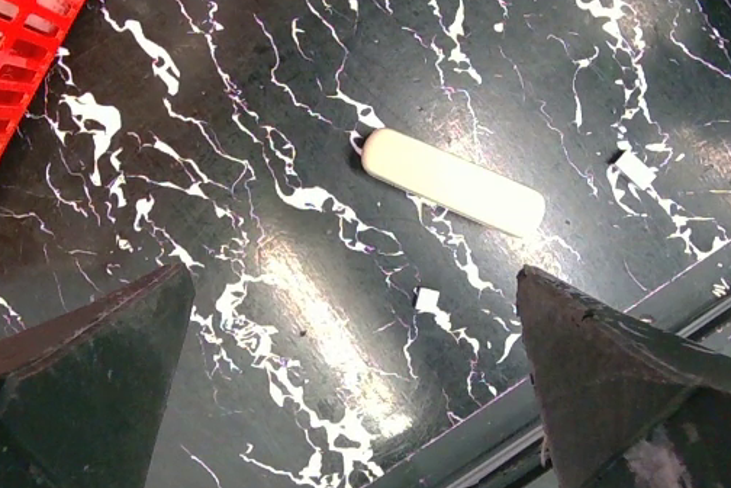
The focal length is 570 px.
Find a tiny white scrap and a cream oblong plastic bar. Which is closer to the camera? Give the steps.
Tiny white scrap: at (627, 163), depth ≈ 35.1 cm
Cream oblong plastic bar: at (460, 185), depth ≈ 30.6 cm
Compare the depths: 30.6 < 35.1
Closer to the camera: cream oblong plastic bar
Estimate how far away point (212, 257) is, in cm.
35.5
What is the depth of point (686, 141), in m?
0.356
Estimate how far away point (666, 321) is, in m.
0.378
